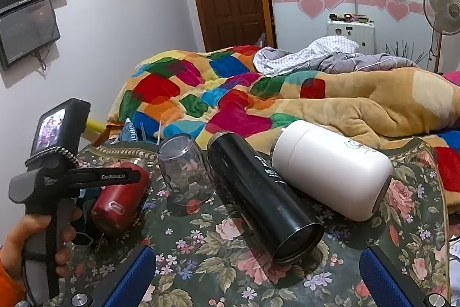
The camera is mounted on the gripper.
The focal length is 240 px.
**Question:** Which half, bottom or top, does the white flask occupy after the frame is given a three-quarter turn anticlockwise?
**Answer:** Bottom

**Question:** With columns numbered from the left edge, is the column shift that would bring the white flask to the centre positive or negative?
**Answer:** Negative

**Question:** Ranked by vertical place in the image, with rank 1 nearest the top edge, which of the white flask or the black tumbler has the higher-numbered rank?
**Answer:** The black tumbler

